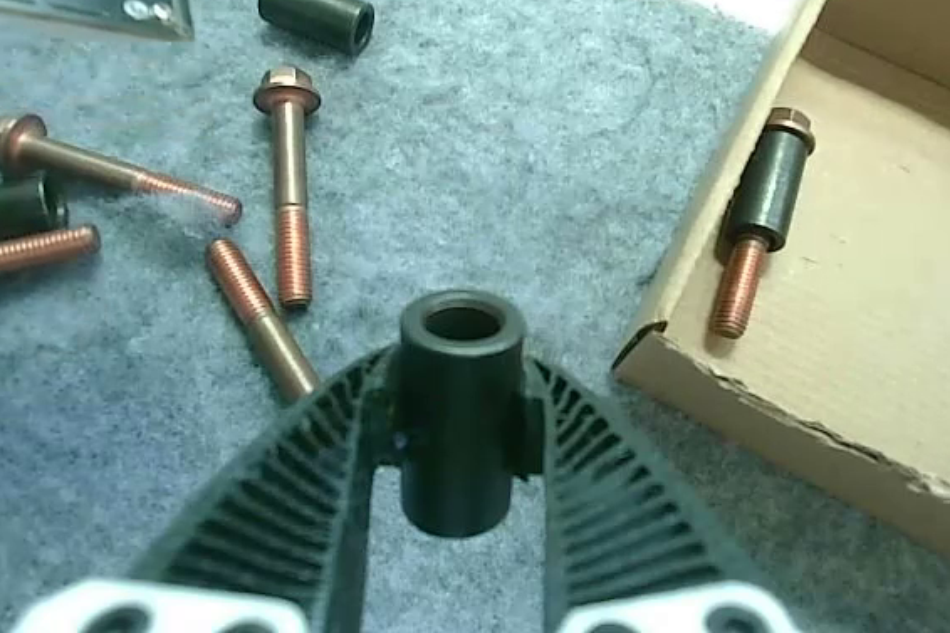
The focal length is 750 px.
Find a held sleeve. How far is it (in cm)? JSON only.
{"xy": [455, 472], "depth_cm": 11.8}
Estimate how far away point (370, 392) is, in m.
0.112
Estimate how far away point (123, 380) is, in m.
0.208
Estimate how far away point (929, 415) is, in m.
0.218
